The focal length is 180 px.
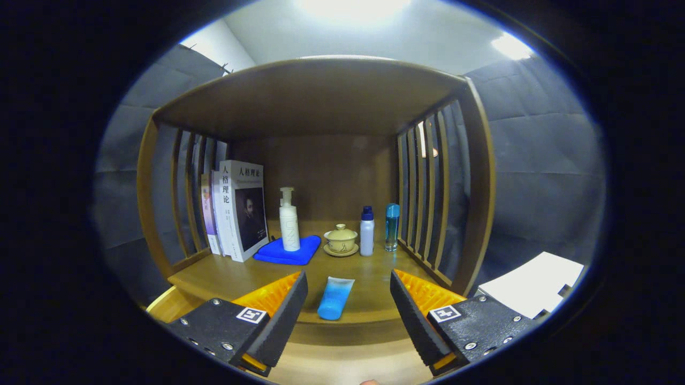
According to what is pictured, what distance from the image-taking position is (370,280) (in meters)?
0.29

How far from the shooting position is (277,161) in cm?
46.9

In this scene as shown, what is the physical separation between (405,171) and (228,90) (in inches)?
18.16

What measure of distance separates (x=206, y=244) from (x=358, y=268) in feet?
1.28

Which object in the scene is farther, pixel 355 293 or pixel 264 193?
pixel 264 193

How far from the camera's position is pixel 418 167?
1.118 feet

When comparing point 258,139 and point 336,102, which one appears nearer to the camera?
point 336,102

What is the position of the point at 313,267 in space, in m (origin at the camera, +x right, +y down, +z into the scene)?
(-0.072, 0.165, 0.344)

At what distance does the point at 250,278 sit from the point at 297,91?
38.8 centimetres

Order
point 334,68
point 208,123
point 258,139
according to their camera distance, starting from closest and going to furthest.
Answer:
1. point 334,68
2. point 208,123
3. point 258,139

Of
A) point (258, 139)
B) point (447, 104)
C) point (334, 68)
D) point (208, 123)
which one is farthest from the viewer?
point (258, 139)

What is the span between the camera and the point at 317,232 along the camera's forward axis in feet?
1.64

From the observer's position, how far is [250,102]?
0.22m

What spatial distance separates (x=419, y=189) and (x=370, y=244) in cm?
17.7

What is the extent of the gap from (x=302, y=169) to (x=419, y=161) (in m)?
0.31

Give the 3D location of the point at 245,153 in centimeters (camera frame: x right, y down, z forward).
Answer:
(-31.2, -16.1, 45.6)

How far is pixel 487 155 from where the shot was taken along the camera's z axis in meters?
0.15

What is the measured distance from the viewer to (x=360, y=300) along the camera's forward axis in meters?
0.23

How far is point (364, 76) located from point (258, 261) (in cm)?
45.5

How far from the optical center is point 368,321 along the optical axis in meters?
0.18

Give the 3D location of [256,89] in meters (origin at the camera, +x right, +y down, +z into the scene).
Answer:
(-0.137, -0.190, 0.183)

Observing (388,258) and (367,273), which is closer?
(367,273)

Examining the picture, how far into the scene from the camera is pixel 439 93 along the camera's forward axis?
0.20 m
